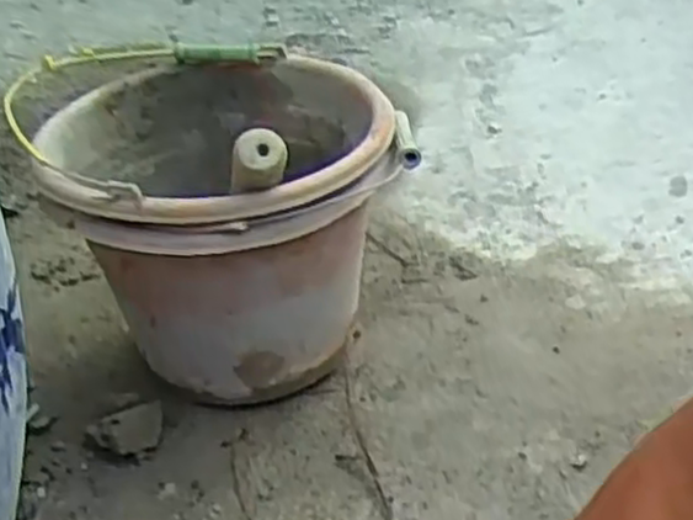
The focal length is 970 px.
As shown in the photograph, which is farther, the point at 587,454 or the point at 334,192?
the point at 587,454

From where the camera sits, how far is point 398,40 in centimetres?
159.3

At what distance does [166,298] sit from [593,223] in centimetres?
49.1

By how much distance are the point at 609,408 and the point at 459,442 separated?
130 mm

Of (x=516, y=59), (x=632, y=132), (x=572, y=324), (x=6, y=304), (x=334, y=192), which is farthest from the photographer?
(x=516, y=59)

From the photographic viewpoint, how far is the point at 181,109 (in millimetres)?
961

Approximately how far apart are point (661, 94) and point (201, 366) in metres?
0.733

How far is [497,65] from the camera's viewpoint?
55.34 inches

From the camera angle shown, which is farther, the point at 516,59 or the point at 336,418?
the point at 516,59

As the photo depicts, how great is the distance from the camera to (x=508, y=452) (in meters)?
0.775

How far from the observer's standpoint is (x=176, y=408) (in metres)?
0.853

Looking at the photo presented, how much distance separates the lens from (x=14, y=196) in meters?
1.208

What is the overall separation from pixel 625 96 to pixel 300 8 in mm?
760

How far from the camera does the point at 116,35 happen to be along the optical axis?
1.773 m

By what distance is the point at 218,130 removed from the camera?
0.966m

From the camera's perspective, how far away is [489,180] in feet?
3.683

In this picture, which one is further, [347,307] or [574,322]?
[574,322]

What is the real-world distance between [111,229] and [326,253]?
16.6cm

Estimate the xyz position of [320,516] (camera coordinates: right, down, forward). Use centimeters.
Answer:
(-2.0, 19.5, 73.4)

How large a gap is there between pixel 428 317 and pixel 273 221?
26.7 cm

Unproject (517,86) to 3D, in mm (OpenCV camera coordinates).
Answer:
(237, -240, 1337)

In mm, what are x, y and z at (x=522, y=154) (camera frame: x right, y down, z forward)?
(212, -127, 1163)

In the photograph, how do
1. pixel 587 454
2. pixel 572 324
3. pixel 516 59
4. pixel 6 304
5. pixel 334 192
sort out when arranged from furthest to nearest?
pixel 516 59
pixel 572 324
pixel 587 454
pixel 334 192
pixel 6 304
